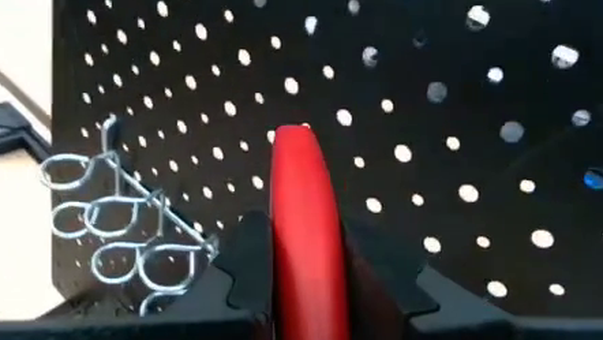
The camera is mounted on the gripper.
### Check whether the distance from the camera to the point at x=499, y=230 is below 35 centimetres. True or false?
True

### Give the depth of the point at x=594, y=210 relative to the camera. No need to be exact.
14 centimetres, roughly.

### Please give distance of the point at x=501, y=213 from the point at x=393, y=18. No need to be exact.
The distance is about 7 centimetres.

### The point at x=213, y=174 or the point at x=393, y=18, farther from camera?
The point at x=213, y=174 lies farther out.

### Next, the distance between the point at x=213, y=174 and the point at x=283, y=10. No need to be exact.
Approximately 9 centimetres.

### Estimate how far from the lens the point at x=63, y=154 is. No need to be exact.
Estimated at 29 centimetres.

